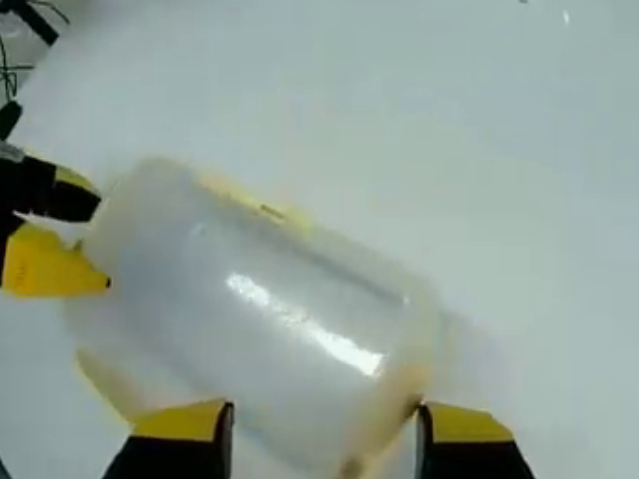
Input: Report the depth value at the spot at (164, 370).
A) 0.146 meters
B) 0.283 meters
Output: A)
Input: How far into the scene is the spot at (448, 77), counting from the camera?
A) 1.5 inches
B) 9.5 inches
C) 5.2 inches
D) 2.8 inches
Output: B)
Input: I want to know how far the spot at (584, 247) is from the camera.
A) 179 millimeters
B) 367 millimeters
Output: A)
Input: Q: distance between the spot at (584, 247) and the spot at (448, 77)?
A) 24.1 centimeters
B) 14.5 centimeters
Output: B)
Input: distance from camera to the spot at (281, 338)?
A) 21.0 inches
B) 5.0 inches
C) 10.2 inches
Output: B)
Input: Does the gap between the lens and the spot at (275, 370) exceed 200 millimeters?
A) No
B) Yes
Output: A)
